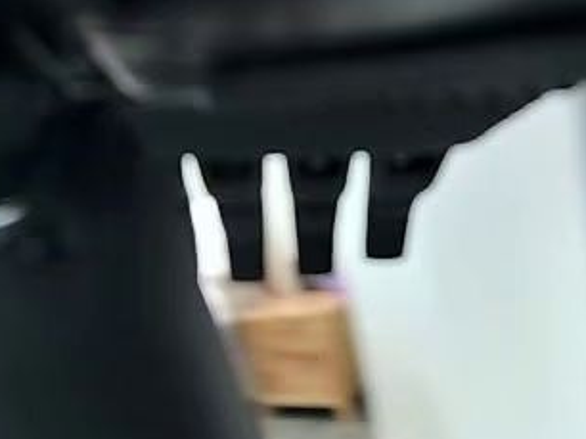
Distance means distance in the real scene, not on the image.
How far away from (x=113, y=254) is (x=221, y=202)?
0.056 metres

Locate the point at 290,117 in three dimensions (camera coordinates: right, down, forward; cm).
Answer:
(0.0, -1.2, 7.0)

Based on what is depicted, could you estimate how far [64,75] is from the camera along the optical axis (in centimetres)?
6.2

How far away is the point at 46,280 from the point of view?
0.232ft

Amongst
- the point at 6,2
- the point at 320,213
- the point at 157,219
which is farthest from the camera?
the point at 320,213

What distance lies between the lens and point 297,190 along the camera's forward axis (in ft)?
0.416

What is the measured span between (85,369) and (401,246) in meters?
0.079

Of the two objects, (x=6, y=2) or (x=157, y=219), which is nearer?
(x=6, y=2)

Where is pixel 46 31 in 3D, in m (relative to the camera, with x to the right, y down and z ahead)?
(-0.023, -0.017, 0.057)

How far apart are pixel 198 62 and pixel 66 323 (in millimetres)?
37

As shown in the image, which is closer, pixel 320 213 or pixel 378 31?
pixel 378 31

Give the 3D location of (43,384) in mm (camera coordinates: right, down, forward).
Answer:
(-33, 22, 75)

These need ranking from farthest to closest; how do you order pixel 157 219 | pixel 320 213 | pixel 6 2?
1. pixel 320 213
2. pixel 157 219
3. pixel 6 2

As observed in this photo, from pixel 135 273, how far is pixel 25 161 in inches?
0.71

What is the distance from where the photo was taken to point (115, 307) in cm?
7.4

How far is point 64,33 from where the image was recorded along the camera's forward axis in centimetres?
5.7

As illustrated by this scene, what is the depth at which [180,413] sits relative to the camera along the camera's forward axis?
82mm

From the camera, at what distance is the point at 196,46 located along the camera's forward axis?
5.8 centimetres

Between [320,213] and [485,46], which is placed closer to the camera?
[485,46]

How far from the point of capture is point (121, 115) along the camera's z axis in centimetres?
6.9

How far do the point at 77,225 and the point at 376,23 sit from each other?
4.1 cm

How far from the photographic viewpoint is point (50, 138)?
6.6 cm

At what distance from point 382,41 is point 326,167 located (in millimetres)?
65
